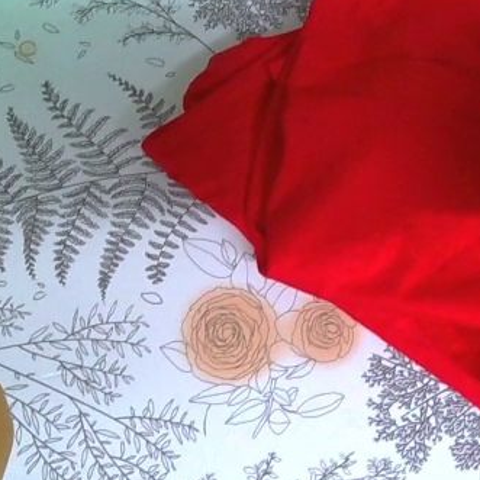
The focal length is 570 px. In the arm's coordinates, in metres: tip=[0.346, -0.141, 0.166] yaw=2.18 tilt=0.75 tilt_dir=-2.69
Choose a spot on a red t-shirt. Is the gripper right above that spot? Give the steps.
Red t-shirt: at (429, 167)
Spot straight below the gripper: (232, 379)
Offset right in the image ≈ 0.084 m
Offset up in the image ≈ 0.088 m
Image right, in the arm's axes = (cos(yaw), sin(yaw)) = (cos(2.18), sin(2.18)) = (-0.572, 0.820)
Image up, in the arm's axes = (-sin(yaw), cos(yaw)) = (-0.820, -0.572)
Move = offset right × image right + offset up × image up = 0.084 × (-0.572, 0.820) + 0.088 × (-0.820, -0.572) = (-0.120, 0.019) m
Target = tip + move = (0.346, -0.141) + (-0.120, 0.019) = (0.226, -0.122) m
Length of the move = √((-0.120)² + 0.019²) = 0.121 m
Lined up (within 0.02 m)? 0.121 ≥ 0.02, so no
